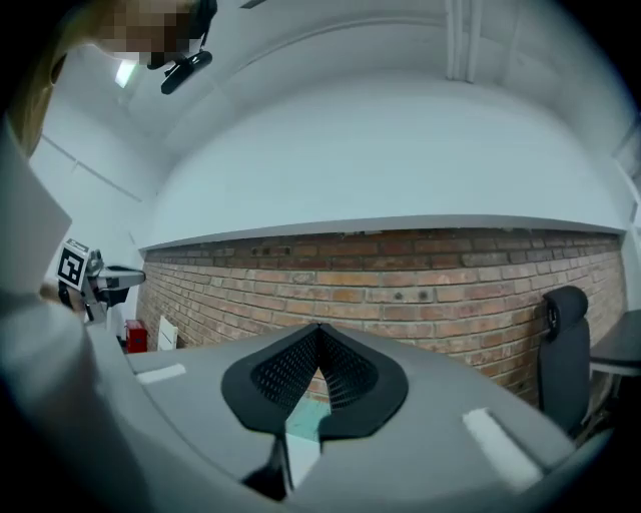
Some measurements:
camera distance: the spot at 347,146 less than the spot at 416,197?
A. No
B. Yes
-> A
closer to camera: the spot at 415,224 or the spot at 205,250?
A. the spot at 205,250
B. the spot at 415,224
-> B
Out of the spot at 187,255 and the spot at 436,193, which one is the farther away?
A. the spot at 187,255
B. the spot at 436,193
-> A
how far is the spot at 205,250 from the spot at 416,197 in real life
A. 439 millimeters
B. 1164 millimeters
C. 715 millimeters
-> B
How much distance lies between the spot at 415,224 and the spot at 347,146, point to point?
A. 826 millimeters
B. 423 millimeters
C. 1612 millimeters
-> B
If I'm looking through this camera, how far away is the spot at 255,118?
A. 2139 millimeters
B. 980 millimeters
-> B
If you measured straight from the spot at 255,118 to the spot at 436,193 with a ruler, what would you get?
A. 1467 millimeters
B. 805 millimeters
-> A
